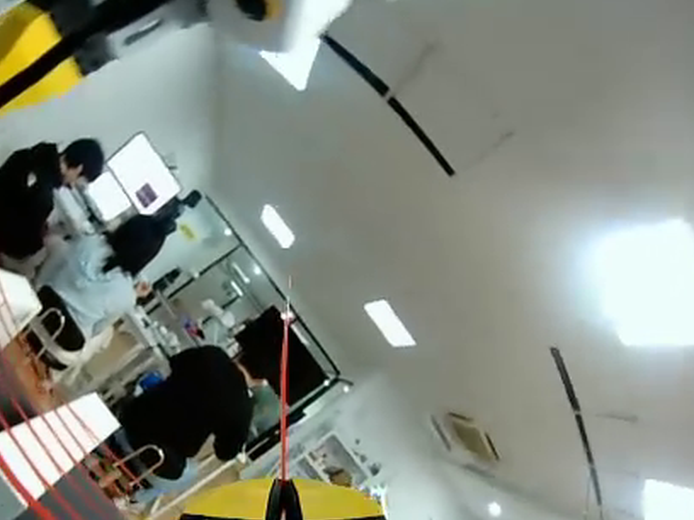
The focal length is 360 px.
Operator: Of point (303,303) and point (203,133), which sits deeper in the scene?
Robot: point (303,303)
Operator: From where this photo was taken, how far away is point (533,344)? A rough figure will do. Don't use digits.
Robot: seven feet
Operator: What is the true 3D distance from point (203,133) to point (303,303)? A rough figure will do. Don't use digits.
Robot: eleven feet
